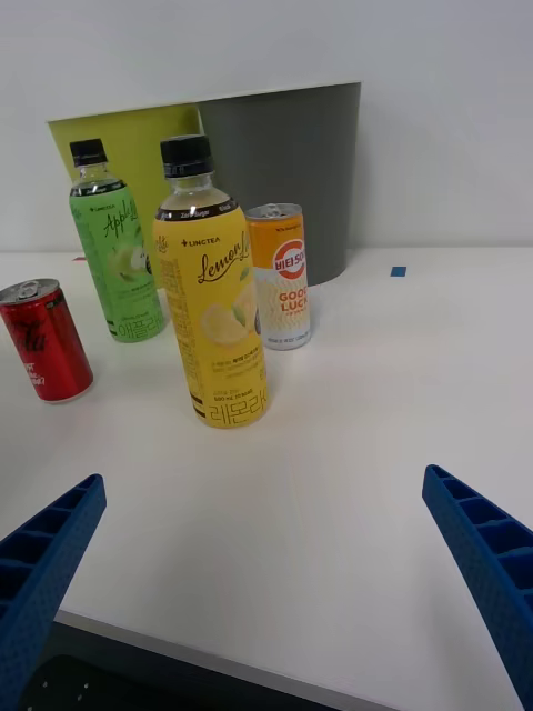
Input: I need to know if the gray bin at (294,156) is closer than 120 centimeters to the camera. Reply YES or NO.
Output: YES.
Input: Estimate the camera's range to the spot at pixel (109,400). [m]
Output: 0.399 meters.
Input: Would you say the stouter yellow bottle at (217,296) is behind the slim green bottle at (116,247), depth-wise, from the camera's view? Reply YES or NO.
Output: NO.
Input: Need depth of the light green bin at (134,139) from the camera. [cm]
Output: 51.8 centimeters.
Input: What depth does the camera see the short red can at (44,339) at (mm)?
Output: 370 millimeters.
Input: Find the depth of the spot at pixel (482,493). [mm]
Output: 268 millimeters.
